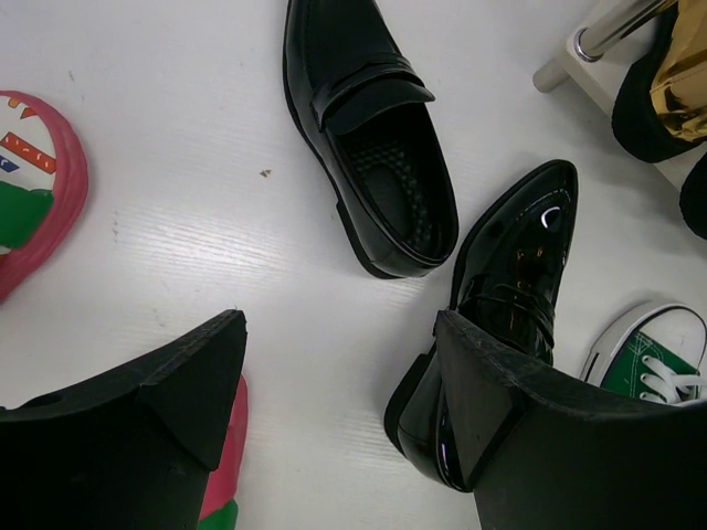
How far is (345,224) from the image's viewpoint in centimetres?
38.9

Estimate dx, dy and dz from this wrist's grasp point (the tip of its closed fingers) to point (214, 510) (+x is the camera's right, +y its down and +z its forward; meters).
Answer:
(-0.091, 0.147, 0.141)

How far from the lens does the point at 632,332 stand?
413 mm

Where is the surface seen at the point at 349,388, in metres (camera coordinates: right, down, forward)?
(-0.007, 0.105, 0.388)

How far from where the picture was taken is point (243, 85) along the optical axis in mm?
380

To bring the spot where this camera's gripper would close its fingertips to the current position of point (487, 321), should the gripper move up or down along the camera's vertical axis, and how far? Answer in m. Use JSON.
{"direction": "down", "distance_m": 0.022}

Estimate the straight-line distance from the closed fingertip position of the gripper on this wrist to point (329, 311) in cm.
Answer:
23.9

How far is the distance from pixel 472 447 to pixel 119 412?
81mm

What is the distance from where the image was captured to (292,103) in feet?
1.25

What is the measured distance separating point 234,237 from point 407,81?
0.19 metres

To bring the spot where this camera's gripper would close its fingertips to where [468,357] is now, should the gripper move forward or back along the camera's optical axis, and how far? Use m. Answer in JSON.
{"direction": "back", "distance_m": 0.040}

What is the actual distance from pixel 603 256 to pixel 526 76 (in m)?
0.20

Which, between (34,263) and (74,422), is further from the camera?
(34,263)

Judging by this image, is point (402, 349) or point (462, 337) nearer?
point (462, 337)

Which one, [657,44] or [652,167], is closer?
[657,44]

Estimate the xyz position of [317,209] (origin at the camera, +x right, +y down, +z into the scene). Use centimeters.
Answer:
(-3.5, -5.5, 38.9)

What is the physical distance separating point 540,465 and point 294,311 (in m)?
0.32

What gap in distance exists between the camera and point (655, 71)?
0.34 m

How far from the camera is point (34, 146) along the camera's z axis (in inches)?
12.48

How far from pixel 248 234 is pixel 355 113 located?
140 millimetres

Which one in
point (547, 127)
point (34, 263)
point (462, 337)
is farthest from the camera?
point (547, 127)

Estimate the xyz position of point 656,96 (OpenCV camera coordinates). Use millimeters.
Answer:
(233, -136, 333)

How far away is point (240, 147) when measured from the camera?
1.238ft

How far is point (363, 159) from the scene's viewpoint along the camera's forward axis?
366mm

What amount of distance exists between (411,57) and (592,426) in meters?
0.42

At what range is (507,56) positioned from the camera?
1.407 ft

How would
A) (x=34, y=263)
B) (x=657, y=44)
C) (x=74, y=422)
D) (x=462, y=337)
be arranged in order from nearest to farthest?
(x=74, y=422)
(x=462, y=337)
(x=34, y=263)
(x=657, y=44)
